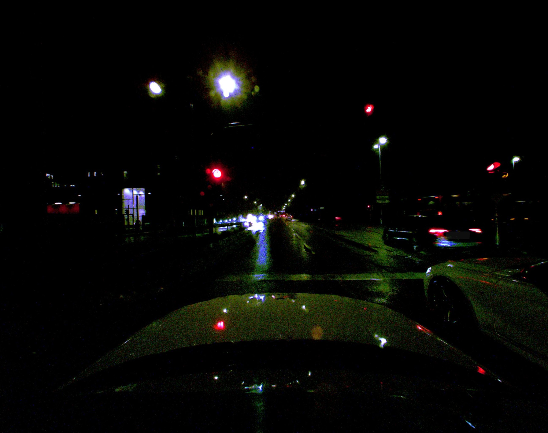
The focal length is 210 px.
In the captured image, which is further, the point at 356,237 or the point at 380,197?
the point at 380,197

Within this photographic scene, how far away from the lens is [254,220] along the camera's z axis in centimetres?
5008

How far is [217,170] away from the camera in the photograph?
890 cm

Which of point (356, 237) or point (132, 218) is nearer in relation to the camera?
point (356, 237)

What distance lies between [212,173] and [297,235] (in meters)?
8.43

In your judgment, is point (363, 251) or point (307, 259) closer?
point (307, 259)

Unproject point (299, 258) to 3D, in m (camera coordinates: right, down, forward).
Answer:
(0.79, 1.51, 7.32)

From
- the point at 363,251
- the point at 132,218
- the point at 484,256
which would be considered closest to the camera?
the point at 484,256

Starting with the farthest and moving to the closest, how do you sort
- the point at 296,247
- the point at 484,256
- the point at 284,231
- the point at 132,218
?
1. the point at 132,218
2. the point at 284,231
3. the point at 296,247
4. the point at 484,256

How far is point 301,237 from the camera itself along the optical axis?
44.6ft

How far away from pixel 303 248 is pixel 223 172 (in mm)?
4911

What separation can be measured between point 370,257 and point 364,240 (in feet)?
15.3

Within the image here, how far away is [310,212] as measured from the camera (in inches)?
2084

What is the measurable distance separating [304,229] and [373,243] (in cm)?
1018

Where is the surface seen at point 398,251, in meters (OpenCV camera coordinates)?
(4.77, 1.43, 8.13)

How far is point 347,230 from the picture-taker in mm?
18304

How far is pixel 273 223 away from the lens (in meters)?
42.3

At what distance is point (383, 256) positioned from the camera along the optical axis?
24.4 feet

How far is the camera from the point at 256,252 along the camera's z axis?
878cm

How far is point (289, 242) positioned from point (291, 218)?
50140 millimetres

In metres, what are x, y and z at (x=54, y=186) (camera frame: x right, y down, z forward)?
(-3.05, -0.39, 2.80)

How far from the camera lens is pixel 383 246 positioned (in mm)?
9712

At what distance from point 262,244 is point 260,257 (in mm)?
3617
